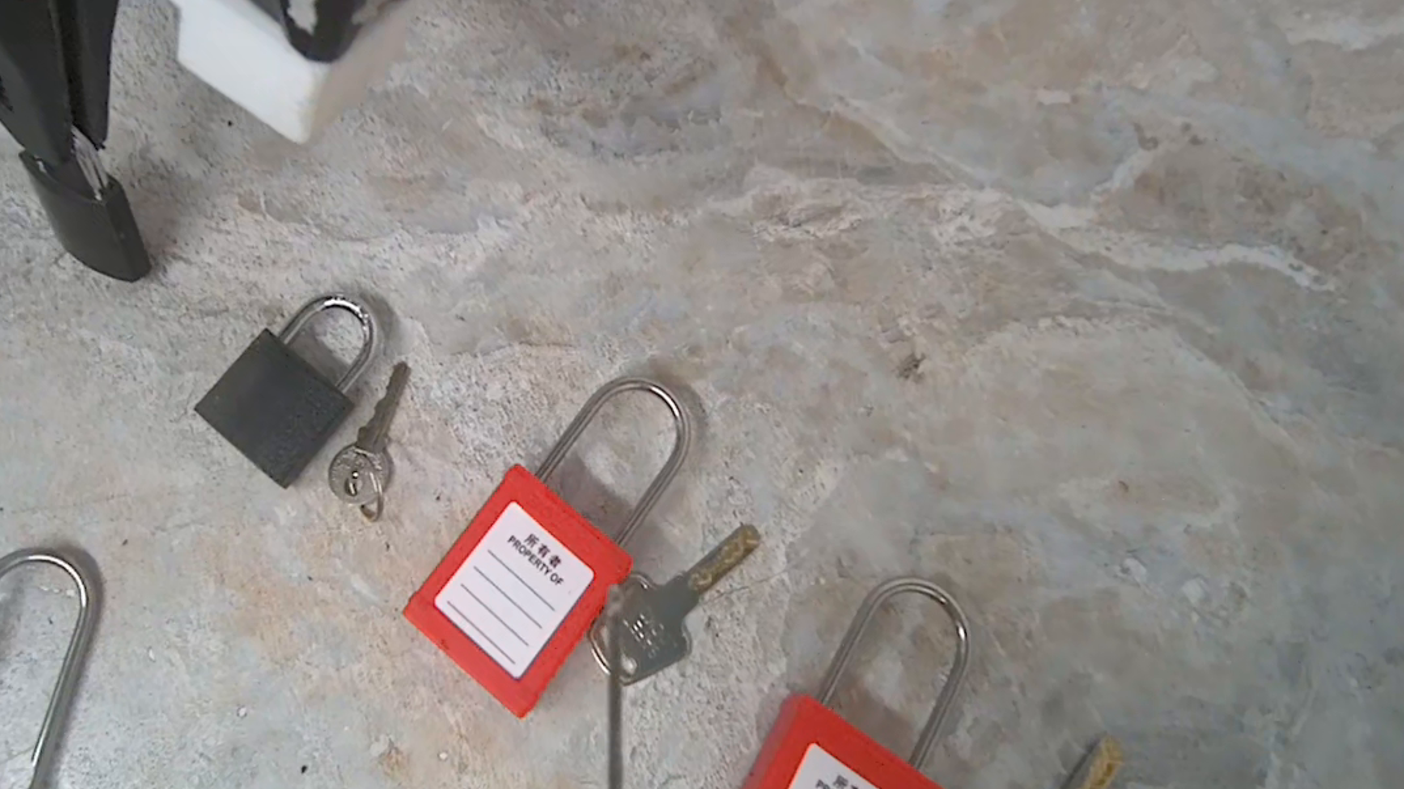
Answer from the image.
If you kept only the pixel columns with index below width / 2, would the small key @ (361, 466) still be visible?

yes

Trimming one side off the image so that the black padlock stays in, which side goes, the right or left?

right

